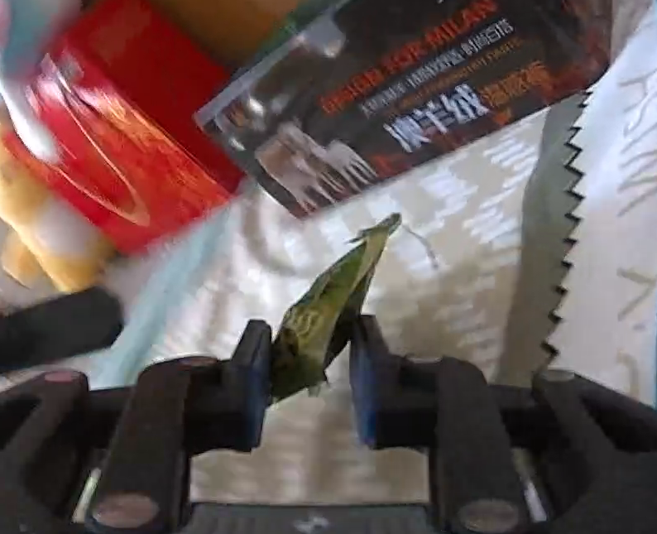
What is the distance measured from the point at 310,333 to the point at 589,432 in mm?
72

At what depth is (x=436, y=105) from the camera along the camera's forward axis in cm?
25.4

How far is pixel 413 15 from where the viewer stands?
226mm

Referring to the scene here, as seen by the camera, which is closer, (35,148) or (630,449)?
(630,449)

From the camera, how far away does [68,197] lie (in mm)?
596

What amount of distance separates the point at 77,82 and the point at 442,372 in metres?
0.45

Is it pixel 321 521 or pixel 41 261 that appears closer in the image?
pixel 321 521

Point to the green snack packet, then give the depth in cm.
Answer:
(323,319), 13.7 cm

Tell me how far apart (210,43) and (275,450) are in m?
0.42

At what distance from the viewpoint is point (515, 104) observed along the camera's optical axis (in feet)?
0.78

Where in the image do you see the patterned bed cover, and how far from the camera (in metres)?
(456,219), 0.214 metres

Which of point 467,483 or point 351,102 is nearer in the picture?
point 467,483

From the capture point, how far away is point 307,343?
133mm

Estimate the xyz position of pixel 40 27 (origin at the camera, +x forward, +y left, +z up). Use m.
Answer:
(0.438, 0.237, 0.191)

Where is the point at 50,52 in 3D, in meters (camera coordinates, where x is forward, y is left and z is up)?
(0.442, 0.226, 0.169)

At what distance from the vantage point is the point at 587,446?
0.07 metres

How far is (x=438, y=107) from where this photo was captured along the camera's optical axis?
255mm

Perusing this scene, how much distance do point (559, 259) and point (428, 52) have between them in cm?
11.7

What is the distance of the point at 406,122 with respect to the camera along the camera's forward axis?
0.880 ft
